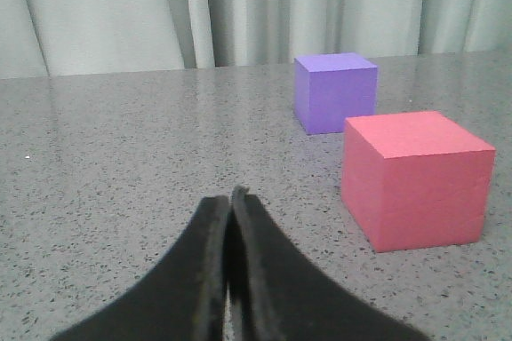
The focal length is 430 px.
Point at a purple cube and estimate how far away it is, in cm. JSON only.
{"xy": [335, 91], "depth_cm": 38.4}
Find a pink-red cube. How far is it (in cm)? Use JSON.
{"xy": [413, 179], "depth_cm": 22.7}
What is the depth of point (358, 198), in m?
0.26
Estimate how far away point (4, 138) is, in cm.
42.7
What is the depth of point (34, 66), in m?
0.63
